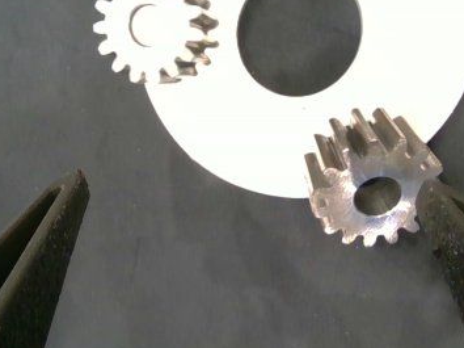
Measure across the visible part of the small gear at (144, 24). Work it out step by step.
True size ≈ 4.7 cm
Edge pixels: (95, 24), (216, 24)
Apparent size = 216 − 95 = 121 px
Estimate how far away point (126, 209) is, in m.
0.220
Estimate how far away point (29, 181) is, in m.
0.227
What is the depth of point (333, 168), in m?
0.149
